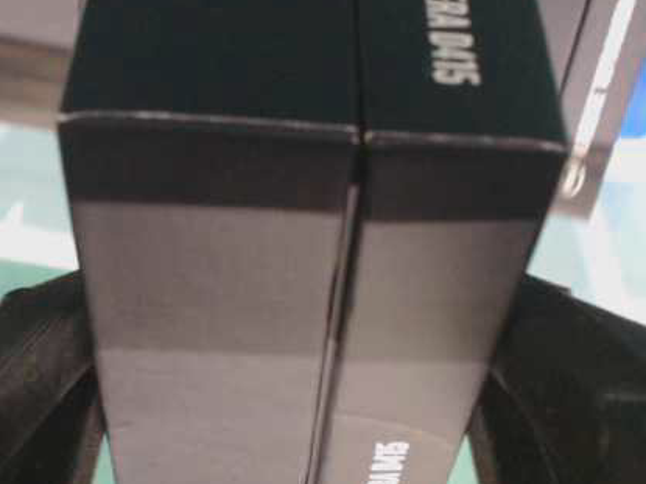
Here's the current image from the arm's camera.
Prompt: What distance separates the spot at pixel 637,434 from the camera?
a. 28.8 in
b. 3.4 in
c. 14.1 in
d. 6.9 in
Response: b

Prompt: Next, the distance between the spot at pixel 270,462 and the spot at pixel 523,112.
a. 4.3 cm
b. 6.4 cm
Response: b

